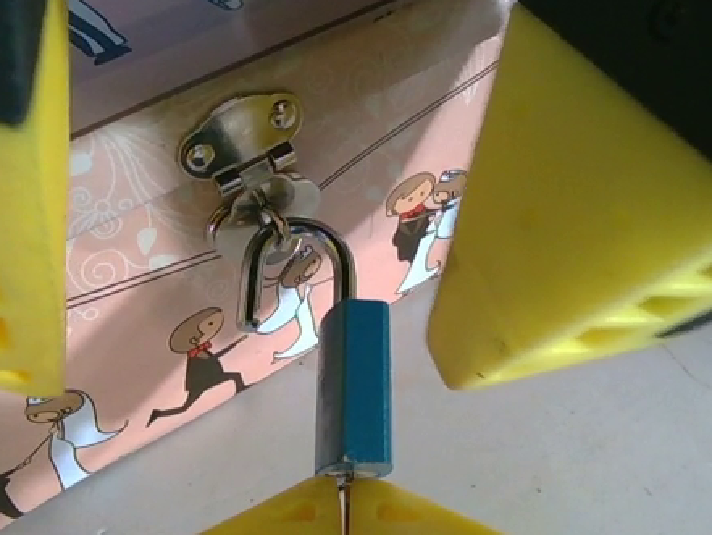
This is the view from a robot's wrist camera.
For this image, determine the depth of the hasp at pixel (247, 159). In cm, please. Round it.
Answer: about 11 cm
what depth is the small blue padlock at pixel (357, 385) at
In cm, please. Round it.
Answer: about 9 cm
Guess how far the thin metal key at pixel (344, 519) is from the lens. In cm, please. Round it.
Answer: about 8 cm
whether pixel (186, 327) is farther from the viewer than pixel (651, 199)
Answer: yes
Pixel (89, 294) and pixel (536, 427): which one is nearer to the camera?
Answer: pixel (89, 294)
